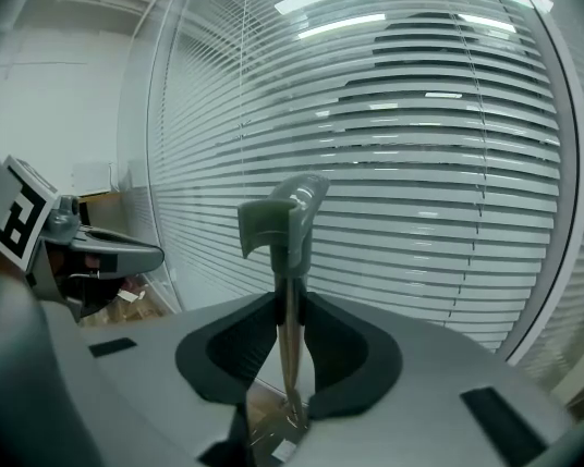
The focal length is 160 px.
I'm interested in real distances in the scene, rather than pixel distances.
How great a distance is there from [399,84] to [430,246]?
213mm

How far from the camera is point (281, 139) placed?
0.760ft

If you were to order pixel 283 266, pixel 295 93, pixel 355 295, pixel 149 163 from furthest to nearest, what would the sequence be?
pixel 149 163 → pixel 355 295 → pixel 295 93 → pixel 283 266

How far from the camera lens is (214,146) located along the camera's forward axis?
305 millimetres

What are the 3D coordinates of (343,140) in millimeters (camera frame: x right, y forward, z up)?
(69, 191, 121)

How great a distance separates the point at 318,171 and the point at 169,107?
547 millimetres

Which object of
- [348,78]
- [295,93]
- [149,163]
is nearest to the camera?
[348,78]

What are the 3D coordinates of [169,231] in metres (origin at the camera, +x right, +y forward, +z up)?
(-0.457, 0.535, 0.000)

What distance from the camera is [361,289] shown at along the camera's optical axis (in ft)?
0.80

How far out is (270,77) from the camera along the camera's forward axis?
0.20 meters

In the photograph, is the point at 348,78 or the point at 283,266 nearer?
the point at 283,266

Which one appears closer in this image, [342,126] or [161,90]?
[342,126]

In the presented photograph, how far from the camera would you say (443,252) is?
173 mm

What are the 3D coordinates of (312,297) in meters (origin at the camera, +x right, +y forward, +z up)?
(0.012, 0.096, -0.039)

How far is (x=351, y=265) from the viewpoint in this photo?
0.24 metres

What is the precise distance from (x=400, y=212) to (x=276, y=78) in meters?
0.28

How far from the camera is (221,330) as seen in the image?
64mm

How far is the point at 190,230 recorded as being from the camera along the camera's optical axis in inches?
17.38

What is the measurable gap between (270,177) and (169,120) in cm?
44.9

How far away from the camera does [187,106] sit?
1.042 ft

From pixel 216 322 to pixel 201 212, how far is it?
387 mm

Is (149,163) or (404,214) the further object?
(149,163)

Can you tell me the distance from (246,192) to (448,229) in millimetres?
321
